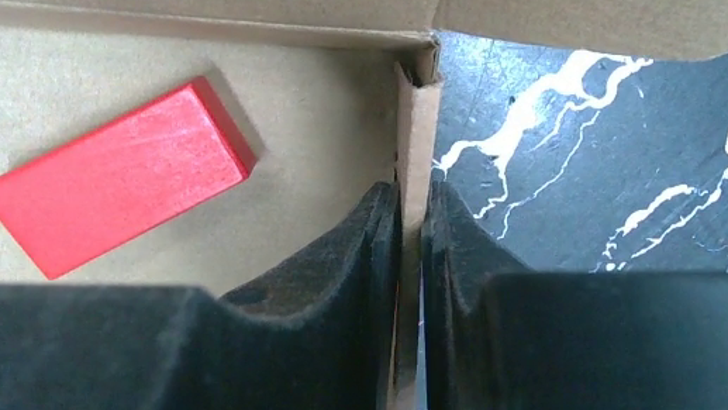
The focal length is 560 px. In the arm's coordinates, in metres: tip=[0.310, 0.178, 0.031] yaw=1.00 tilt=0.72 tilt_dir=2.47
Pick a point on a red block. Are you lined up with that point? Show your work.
Red block: pixel (93, 193)
Where the gripper would land if it went straight down: (410, 190)
Error right in the image: about -0.080 m
Error up in the image: about 0.002 m
Image right, in the arm's axes = (cos(yaw), sin(yaw)) = (cos(1.00), sin(1.00)) = (0.540, 0.841)
Image up, in the arm's axes = (-sin(yaw), cos(yaw)) = (-0.841, 0.540)
Move = error right * image right + error up * image up = -0.080 * (0.540, 0.841) + 0.002 * (-0.841, 0.540) = (-0.045, -0.066) m
Target = tip + move = (0.310, 0.178) + (-0.045, -0.066) = (0.265, 0.112) m
Length of the move = sqrt((-0.045)^2 + (-0.066)^2) = 0.080 m
Lined up (within 0.02 m)? 0.080 >= 0.02, so no
